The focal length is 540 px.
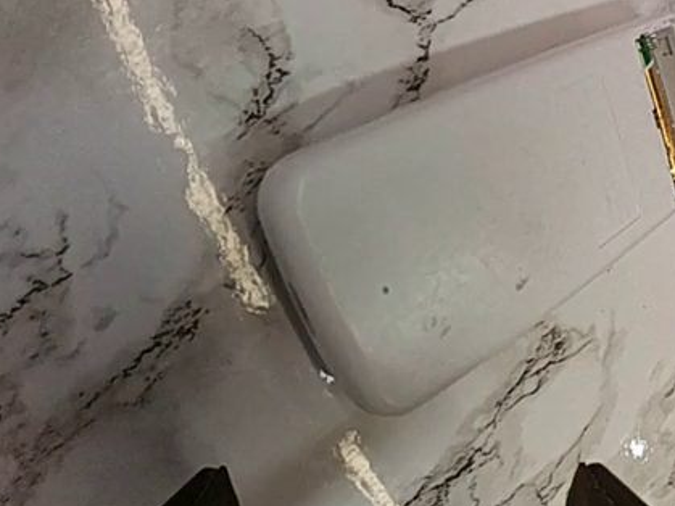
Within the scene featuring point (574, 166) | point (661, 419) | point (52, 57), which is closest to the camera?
point (52, 57)

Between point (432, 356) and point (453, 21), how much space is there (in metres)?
0.07

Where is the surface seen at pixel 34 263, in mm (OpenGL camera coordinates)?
(-58, -3, -93)

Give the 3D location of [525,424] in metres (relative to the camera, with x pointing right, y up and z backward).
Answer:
(0.050, -0.047, -0.137)

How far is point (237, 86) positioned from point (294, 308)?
4.6 cm

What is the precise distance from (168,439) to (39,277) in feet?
0.14

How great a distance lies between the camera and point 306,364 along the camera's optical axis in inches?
4.48

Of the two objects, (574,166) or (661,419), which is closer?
(574,166)

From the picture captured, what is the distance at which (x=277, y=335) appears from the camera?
11.1cm

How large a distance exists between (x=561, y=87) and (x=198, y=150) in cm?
7.7

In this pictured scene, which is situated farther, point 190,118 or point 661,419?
point 661,419

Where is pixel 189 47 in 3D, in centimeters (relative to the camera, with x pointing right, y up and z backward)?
(-2.9, 3.9, -9.8)

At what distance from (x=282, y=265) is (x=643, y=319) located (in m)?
0.12

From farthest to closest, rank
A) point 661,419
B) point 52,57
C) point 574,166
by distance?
point 661,419
point 574,166
point 52,57

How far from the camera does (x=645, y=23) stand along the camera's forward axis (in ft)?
0.38

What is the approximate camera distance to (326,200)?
9.2 cm

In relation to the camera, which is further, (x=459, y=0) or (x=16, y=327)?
(x=459, y=0)

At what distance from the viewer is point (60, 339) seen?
0.10m

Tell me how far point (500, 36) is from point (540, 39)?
1.3cm

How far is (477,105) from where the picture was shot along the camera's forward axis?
0.10 meters

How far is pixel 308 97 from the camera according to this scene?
0.352 ft

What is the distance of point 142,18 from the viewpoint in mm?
94

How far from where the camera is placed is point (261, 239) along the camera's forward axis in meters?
0.11
